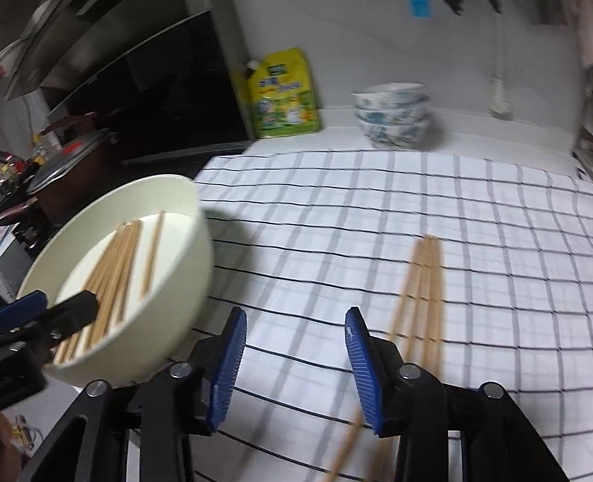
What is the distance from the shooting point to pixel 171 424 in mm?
53

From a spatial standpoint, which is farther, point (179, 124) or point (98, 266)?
point (179, 124)

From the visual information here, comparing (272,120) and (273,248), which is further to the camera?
(272,120)

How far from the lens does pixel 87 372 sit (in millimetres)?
162

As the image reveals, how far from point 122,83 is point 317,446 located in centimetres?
77.9

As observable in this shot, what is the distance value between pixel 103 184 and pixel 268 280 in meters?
0.34

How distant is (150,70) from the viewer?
48.8cm

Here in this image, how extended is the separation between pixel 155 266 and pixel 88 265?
0.14 m

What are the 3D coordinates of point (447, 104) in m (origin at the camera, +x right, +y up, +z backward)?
(0.273, 0.249, -0.426)

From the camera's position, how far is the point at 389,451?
14.6 centimetres

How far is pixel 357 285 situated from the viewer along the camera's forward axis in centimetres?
25.7

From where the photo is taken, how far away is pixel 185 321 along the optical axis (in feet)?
0.76

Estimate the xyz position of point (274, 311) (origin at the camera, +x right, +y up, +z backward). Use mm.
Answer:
(-20, -63, -254)

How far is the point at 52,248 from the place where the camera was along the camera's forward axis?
30.6 centimetres

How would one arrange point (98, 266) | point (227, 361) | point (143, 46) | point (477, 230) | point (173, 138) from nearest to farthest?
point (227, 361), point (477, 230), point (98, 266), point (143, 46), point (173, 138)

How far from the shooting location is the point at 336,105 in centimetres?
51.3

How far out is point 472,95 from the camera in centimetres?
39.2

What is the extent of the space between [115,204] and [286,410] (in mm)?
366

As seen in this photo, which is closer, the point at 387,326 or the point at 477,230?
the point at 387,326

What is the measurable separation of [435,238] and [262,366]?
21.1 centimetres

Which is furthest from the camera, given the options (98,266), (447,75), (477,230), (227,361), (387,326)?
(447,75)

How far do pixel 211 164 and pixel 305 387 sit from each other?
0.41 metres

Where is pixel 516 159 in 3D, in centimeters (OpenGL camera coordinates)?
(37.0, 14.2, -36.4)
